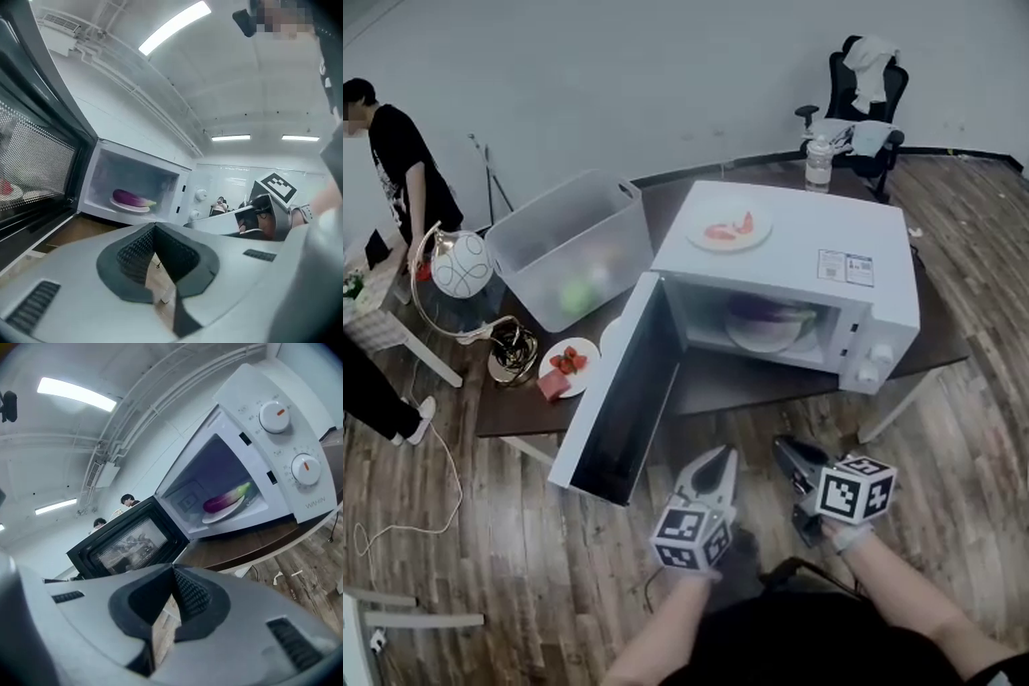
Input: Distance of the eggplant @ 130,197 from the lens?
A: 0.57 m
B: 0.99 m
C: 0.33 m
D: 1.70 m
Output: C
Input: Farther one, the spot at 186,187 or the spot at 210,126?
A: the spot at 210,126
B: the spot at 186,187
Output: A
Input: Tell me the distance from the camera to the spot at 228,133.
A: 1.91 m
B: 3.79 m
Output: B
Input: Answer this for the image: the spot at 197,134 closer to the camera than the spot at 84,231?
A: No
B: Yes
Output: A
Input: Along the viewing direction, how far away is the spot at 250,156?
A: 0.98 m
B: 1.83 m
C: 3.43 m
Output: C
